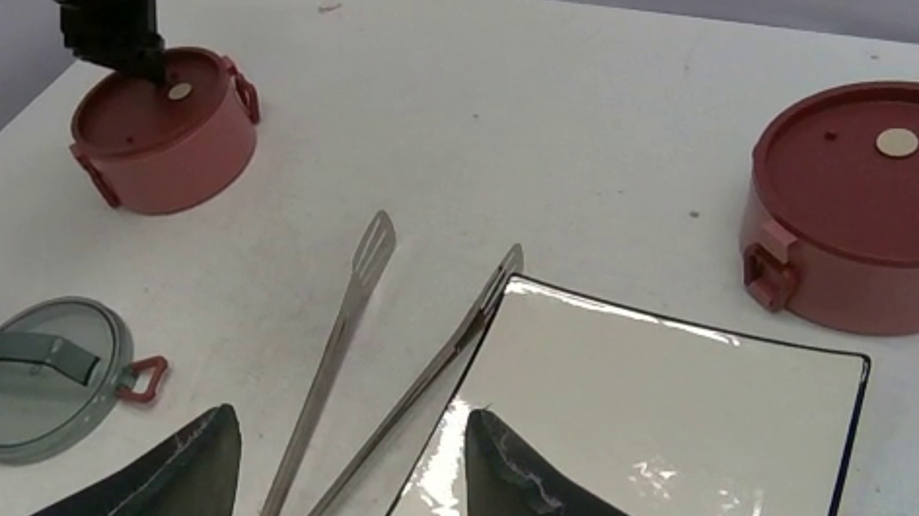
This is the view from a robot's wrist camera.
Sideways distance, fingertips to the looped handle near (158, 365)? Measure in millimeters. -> 160 millimeters left
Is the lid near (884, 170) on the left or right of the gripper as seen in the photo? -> Right
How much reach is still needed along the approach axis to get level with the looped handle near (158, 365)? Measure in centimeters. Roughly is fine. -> 26 centimeters
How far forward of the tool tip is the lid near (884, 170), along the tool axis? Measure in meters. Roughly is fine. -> 0.27 meters
